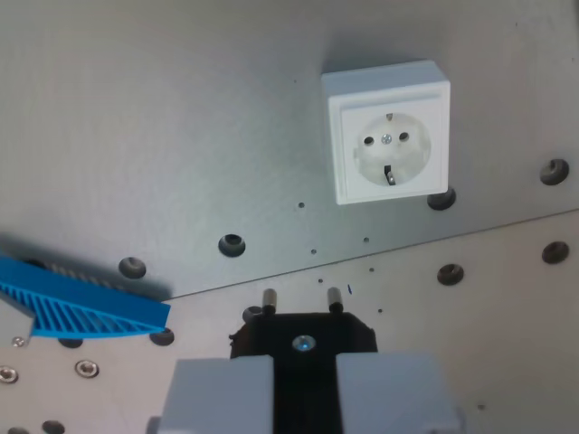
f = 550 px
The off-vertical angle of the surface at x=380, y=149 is 88 deg.
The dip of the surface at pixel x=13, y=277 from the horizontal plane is 90 deg.
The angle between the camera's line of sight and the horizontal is 63 deg.
